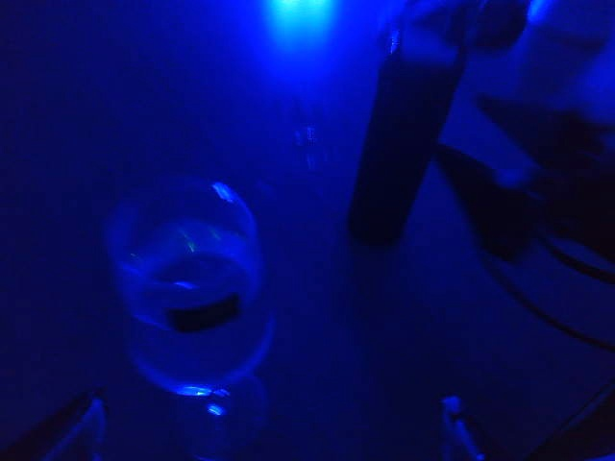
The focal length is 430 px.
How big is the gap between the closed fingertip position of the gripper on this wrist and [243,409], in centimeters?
28.5

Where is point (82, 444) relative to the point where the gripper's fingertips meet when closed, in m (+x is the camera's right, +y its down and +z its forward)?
(-0.035, 0.002, -0.012)

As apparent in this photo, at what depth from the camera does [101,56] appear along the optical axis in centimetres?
66.6

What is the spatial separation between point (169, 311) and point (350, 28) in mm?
752

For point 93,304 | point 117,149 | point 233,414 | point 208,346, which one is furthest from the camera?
point 117,149

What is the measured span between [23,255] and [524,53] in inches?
33.25

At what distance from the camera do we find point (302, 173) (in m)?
0.544

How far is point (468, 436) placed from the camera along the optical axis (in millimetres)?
85

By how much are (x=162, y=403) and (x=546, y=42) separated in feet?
2.954

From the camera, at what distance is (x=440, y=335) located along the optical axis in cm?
41.7

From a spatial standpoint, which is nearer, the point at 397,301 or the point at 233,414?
the point at 233,414

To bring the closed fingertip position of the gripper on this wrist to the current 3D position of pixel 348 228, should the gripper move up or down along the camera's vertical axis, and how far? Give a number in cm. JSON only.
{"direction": "up", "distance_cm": 4.2}

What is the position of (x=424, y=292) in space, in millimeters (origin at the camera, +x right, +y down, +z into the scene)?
(111, 62, 446)

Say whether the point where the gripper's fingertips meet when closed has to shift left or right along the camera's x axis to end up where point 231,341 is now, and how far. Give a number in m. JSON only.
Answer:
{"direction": "left", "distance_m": 0.030}

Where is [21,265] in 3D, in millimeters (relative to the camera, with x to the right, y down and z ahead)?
(-284, 33, 424)

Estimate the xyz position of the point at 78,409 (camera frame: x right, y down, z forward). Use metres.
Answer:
(-0.045, 0.034, 0.083)

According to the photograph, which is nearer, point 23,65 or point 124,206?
point 124,206

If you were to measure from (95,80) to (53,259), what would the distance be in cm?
31.7

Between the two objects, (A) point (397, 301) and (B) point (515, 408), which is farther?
(A) point (397, 301)

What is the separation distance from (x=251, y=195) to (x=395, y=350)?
23.9 centimetres

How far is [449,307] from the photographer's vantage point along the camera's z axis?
43.8 cm

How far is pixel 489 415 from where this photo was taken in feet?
1.220

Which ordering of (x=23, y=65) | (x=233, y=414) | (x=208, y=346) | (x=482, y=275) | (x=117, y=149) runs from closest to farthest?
(x=208, y=346), (x=233, y=414), (x=482, y=275), (x=117, y=149), (x=23, y=65)

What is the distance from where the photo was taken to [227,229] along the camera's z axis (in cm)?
20.7

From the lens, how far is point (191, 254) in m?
0.198

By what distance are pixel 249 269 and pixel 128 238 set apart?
0.053 meters

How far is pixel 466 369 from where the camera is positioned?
39.7cm
